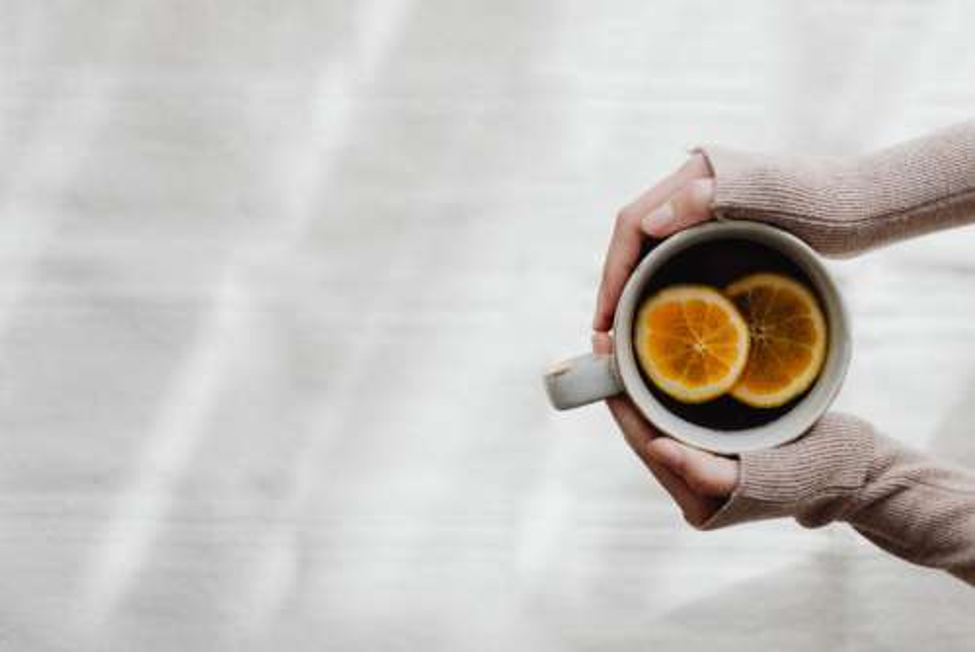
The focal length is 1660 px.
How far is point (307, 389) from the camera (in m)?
0.91
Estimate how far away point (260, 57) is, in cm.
91.9
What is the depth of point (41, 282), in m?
0.92
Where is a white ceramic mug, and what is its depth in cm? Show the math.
Position in the image: (630, 381)
Opposite edges: (548, 385), (845, 315)
Size in the image = √((845 - 548)² + (385 - 315)²) = 305 px
Actual size ≈ 13.3 cm
Depth = focal length · actual size / size in the image = 1660 · 13.3 / 305 = 72.4 cm
